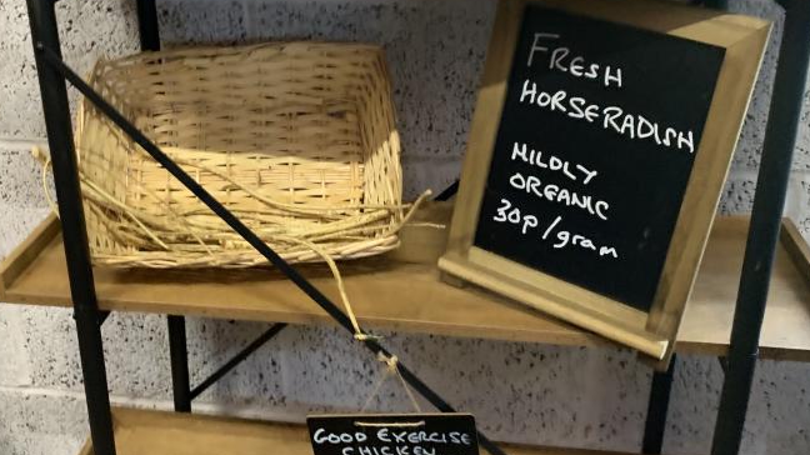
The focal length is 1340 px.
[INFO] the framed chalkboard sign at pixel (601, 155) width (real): 0.28 m
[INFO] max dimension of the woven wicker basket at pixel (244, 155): 0.40 m
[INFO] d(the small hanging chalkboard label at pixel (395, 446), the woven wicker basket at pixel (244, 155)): 0.40 m
